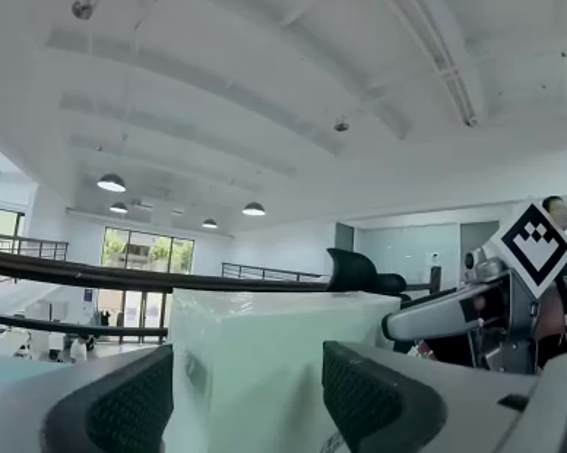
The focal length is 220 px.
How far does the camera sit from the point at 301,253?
5.841 meters

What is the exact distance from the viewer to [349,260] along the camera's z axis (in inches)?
36.32

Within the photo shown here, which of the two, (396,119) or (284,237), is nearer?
(396,119)

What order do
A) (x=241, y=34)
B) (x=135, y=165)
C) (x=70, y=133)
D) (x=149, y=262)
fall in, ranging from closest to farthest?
(x=241, y=34) → (x=70, y=133) → (x=135, y=165) → (x=149, y=262)

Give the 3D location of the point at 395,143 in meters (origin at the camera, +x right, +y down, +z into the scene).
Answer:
(2.303, -1.682, 4.246)

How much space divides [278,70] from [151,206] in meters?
5.329

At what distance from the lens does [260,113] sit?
363.7cm

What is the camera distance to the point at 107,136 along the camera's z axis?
3784mm

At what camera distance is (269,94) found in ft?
11.167

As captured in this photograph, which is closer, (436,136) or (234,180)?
(436,136)

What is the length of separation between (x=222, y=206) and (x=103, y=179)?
14.421ft

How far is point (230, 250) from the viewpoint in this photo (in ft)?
24.121

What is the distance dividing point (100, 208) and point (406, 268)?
868.9cm

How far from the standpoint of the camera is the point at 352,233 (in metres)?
6.048

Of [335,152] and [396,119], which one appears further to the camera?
[335,152]

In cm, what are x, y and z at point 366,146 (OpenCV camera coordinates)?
(181.8, -173.2, 464.5)

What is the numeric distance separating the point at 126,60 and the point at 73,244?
5534mm

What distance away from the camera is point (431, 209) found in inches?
140.51

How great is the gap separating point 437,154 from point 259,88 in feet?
11.000

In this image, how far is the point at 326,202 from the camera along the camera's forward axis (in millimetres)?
5290

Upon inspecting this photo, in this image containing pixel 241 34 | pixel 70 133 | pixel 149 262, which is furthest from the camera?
pixel 149 262

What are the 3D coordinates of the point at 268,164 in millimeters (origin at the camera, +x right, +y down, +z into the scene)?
(-363, -1556, 5401)

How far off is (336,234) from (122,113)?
18.065 feet
